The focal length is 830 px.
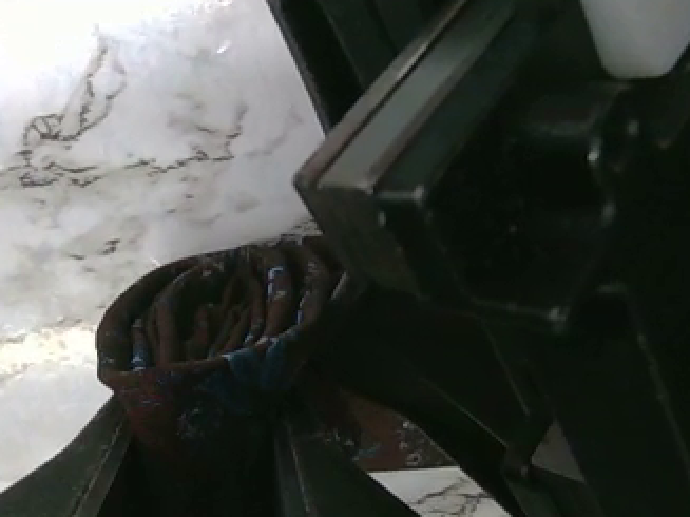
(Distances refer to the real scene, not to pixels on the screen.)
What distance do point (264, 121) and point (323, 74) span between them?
10.7cm

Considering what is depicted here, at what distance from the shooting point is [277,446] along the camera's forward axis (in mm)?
114

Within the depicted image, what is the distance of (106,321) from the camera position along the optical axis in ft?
0.474

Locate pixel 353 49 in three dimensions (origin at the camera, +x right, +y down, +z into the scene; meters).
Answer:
(0.001, -0.016, 0.067)

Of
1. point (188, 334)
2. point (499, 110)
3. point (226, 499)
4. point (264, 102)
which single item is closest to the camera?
point (499, 110)

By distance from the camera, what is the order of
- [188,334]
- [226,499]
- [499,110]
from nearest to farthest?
[499,110], [226,499], [188,334]

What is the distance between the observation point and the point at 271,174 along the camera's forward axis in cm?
18.2

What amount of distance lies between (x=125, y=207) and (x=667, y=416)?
144mm

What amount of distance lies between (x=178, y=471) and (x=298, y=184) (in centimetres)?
7.1

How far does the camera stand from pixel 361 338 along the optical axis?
15.0cm

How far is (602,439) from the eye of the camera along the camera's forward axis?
2.54 inches

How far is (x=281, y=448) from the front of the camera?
0.112m

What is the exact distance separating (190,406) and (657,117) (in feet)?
0.247

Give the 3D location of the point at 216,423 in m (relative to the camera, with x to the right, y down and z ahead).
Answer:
(-0.018, 0.022, 0.110)

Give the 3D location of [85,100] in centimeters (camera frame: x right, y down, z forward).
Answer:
(-5.6, -3.4, 17.5)

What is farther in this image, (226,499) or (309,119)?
(309,119)

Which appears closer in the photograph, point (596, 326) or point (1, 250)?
point (596, 326)

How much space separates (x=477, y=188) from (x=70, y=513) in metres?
0.061

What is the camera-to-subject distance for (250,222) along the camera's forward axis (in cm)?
18.4

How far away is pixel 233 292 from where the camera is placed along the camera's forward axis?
0.159m

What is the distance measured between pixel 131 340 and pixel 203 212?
49 mm

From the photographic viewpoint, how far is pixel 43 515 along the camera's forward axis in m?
0.084

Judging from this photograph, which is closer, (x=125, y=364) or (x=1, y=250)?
(x=125, y=364)
